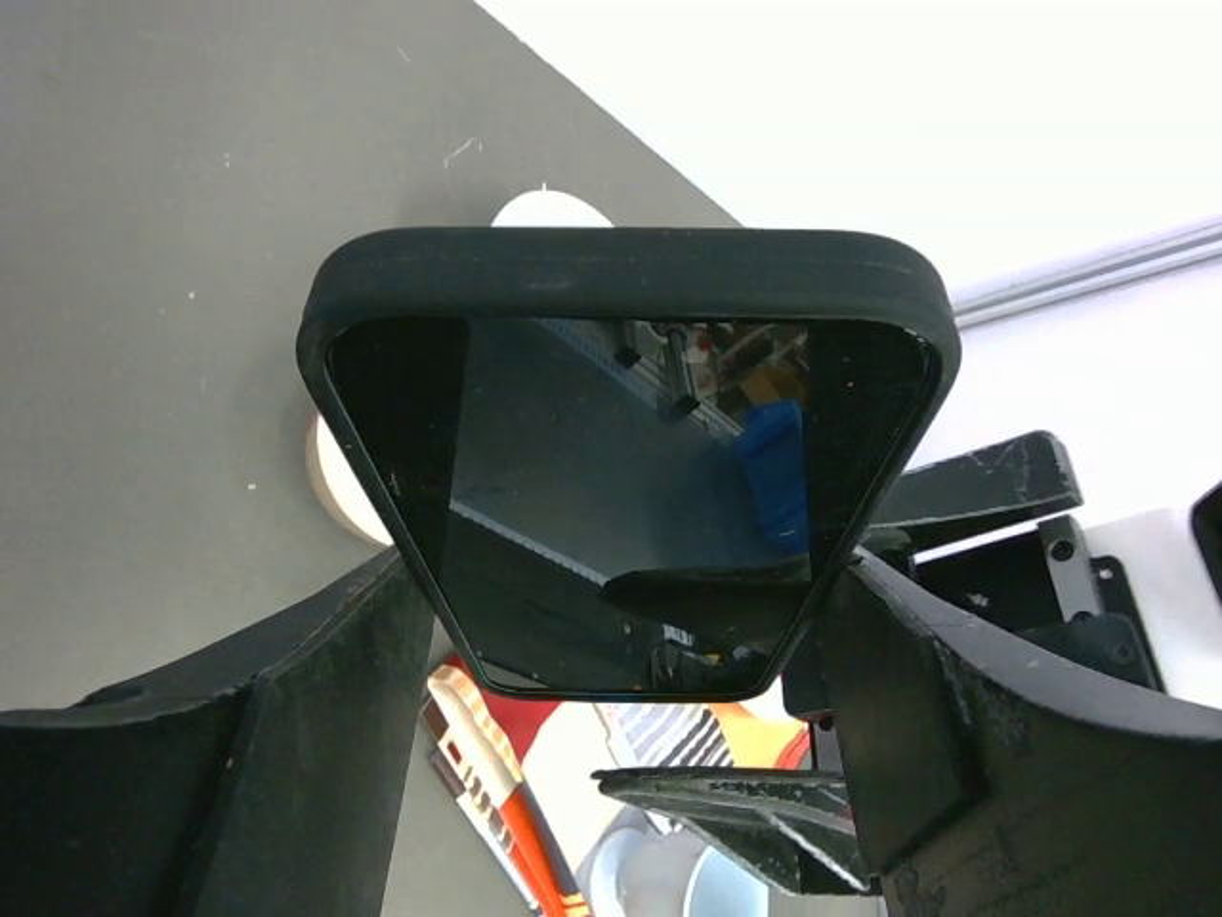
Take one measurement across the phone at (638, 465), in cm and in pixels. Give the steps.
Physical span: about 7.4 cm
Edges: (350, 465), (904, 465)
Apparent span = 904 - 350 = 554 px
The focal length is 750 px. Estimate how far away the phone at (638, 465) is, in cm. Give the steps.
Depth = focal length * physical span / apparent span = 750 * 7.4 / 554 = 10.0 cm
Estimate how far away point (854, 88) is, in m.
0.667
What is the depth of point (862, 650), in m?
0.115
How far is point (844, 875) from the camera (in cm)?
20.3
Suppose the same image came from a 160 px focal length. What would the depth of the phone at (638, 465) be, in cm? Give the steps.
Depth = focal length * physical span / apparent span = 160 * 7.4 / 554 = 2.1 cm
